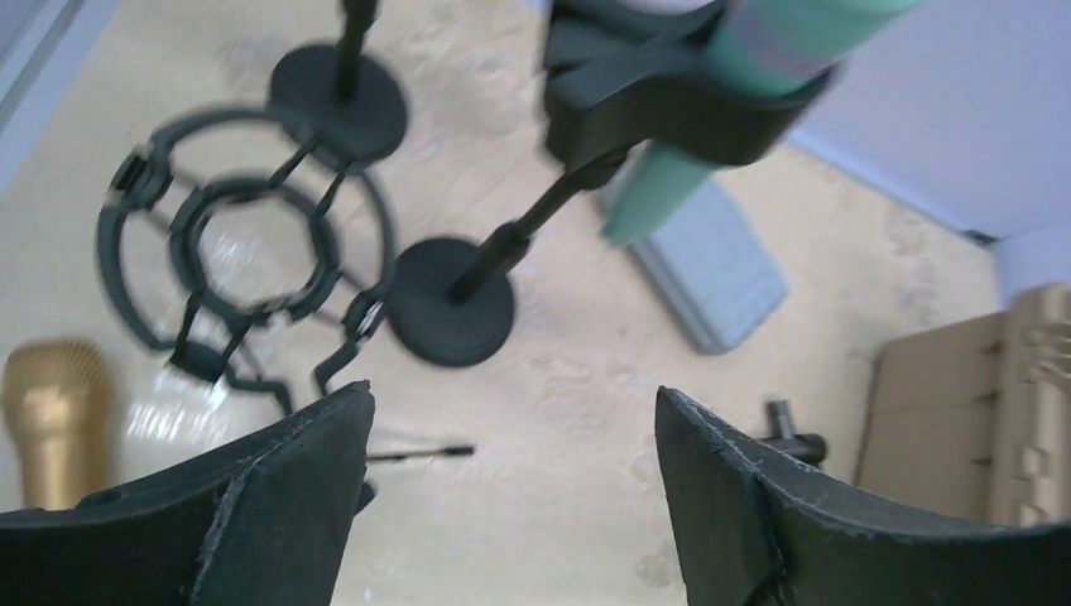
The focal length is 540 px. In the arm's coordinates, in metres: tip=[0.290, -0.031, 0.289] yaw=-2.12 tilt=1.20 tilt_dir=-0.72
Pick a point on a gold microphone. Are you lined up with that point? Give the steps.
Gold microphone: at (57, 394)
Spot straight below the gripper: (376, 453)
Offset right in the image ≈ -0.176 m
Offset up in the image ≈ 0.023 m
Image right, in the arm's axes = (cos(yaw), sin(yaw)) = (cos(-2.12), sin(-2.12)) = (-0.522, -0.853)
Image up, in the arm's axes = (-sin(yaw), cos(yaw)) = (0.853, -0.522)
Move = offset right × image right + offset up × image up = -0.176 × (-0.522, -0.853) + 0.023 × (0.853, -0.522) = (0.111, 0.138) m
New position = tip + move = (0.290, -0.031) + (0.111, 0.138) = (0.401, 0.107) m
Length of the move = √(0.111² + 0.138²) = 0.177 m
Lined up (within 0.02 m)? 0.177 ≥ 0.02, so no
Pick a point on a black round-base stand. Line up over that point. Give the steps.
Black round-base stand: at (332, 85)
Spot straight below the gripper: (376, 453)
Offset right in the image ≈ -0.065 m
Offset up in the image ≈ 0.280 m
Image right, in the arm's axes = (cos(yaw), sin(yaw)) = (cos(-2.12), sin(-2.12)) = (-0.522, -0.853)
Image up, in the arm's axes = (-sin(yaw), cos(yaw)) = (0.853, -0.522)
Move = offset right × image right + offset up × image up = -0.065 × (-0.522, -0.853) + 0.280 × (0.853, -0.522) = (0.273, -0.091) m
New position = tip + move = (0.290, -0.031) + (0.273, -0.091) = (0.563, -0.122) m
Length of the move = √(0.273² + (-0.091)²) = 0.288 m
Already lined up (within 0.02 m)? 0.288 ≥ 0.02, so no
